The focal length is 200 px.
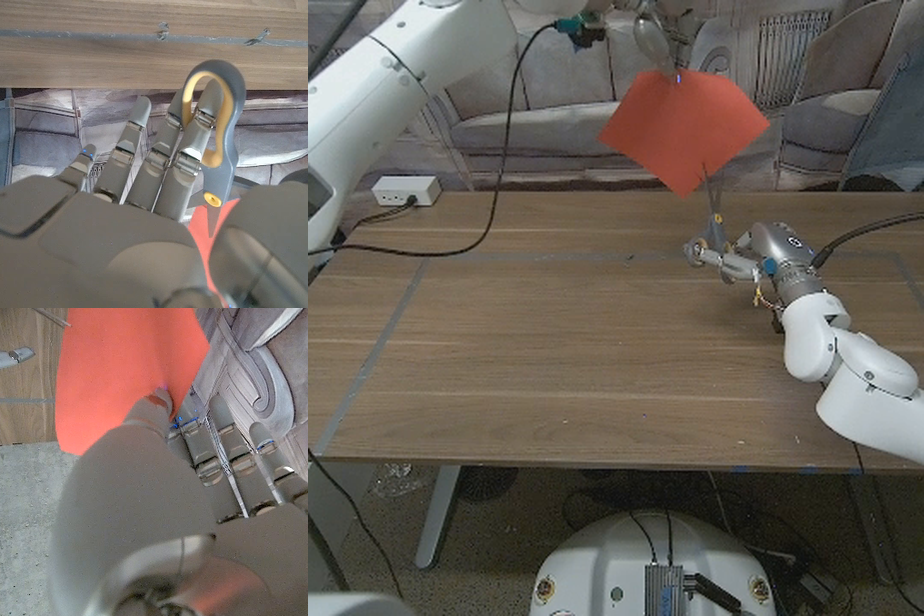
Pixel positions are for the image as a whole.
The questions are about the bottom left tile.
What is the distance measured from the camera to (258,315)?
1.222 feet

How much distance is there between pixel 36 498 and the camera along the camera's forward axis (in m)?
0.775

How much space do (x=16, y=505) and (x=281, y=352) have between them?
2.779 feet

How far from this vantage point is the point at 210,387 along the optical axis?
21.76 inches

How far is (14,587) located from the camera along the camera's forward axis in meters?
0.661

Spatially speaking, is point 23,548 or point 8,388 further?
point 23,548

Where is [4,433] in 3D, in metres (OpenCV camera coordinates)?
(-0.457, -0.080, 0.753)

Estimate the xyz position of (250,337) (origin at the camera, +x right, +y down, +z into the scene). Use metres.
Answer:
(0.202, -0.240, 0.396)

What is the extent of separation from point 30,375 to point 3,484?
0.361 meters

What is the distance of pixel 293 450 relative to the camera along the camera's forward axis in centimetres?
35.5

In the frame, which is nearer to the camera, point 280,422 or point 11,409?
point 280,422

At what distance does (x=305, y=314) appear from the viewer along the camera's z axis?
309mm

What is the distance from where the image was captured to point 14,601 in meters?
0.649

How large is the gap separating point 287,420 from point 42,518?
0.781 m

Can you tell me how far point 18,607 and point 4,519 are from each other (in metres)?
0.239

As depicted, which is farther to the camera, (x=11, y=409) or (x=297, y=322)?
(x=11, y=409)

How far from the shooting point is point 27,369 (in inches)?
22.34
